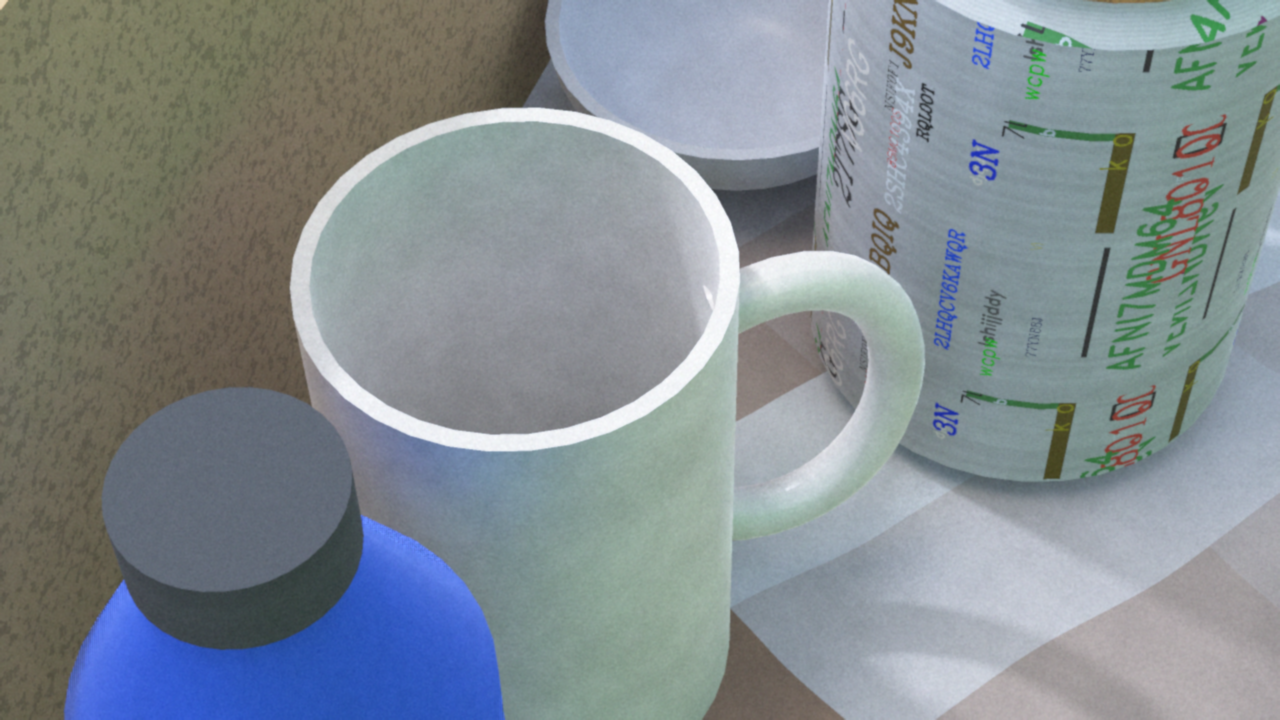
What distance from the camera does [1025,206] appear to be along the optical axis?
403 millimetres

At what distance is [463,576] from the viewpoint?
0.373 metres

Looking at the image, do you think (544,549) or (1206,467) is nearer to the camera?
(544,549)

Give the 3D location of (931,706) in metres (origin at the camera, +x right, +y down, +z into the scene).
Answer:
(0.055, 0.066, 0.441)

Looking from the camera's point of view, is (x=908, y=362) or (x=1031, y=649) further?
(x=1031, y=649)

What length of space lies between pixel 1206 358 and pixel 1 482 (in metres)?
0.231

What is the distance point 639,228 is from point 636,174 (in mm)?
13

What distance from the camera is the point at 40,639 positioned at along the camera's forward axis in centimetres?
38.2

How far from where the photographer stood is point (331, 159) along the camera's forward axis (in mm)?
441

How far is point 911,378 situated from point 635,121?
0.142 metres

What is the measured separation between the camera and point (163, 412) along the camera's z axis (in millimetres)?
286

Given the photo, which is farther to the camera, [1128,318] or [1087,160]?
[1128,318]

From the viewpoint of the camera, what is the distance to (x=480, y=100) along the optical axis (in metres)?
0.512

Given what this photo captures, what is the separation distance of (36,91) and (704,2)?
0.799ft

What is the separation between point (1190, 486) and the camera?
1.547 feet

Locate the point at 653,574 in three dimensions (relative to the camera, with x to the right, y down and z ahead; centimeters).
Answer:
(0.2, 3.5, 38.4)

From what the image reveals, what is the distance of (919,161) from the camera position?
0.409 meters
